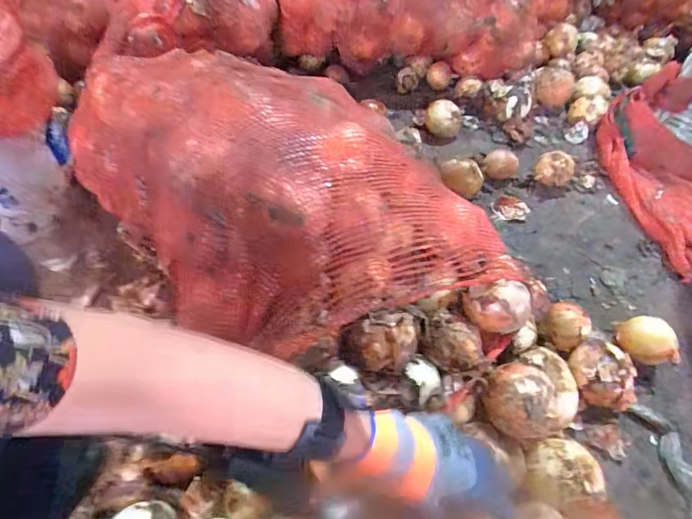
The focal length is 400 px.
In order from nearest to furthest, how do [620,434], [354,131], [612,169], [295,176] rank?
1. [295,176]
2. [354,131]
3. [620,434]
4. [612,169]

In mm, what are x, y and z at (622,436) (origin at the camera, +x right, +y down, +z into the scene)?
(388, 248, 543)

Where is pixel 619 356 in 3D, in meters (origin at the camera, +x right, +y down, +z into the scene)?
(0.384, 0.136, 0.544)

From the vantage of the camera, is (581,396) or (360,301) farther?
(581,396)

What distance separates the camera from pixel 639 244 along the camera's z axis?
761 mm

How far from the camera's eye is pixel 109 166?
1.951 ft

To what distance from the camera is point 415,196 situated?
1.628ft

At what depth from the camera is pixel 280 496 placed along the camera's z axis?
0.44 m

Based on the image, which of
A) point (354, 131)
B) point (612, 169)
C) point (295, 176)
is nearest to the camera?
point (295, 176)

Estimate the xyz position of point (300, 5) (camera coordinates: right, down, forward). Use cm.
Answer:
(-10.1, -57.8, 92.4)

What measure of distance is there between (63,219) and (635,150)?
1.20 m

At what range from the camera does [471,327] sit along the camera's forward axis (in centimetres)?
50.9

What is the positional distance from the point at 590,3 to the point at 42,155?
5.213 feet

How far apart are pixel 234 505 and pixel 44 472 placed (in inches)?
9.27

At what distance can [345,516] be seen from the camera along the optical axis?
0.43 metres

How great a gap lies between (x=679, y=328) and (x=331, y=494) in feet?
2.04

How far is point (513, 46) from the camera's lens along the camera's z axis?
99.0 centimetres

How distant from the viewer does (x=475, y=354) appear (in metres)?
0.50

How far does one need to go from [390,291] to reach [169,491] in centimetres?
33.5

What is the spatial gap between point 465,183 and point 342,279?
1.322 feet

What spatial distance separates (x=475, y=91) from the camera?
1025 mm

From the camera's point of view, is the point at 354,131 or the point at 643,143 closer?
the point at 354,131

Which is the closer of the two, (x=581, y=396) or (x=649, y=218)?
(x=581, y=396)
